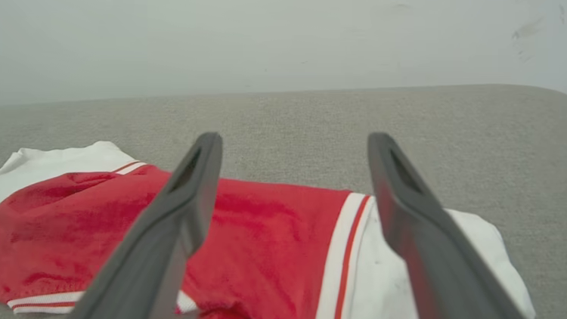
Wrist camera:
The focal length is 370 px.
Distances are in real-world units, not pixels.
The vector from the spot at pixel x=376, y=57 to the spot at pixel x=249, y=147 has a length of thirty-six centimetres.
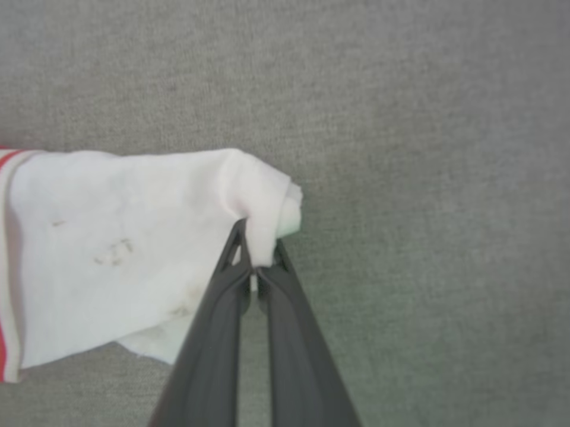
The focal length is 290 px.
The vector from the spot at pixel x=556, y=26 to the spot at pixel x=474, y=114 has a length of five centimetres.
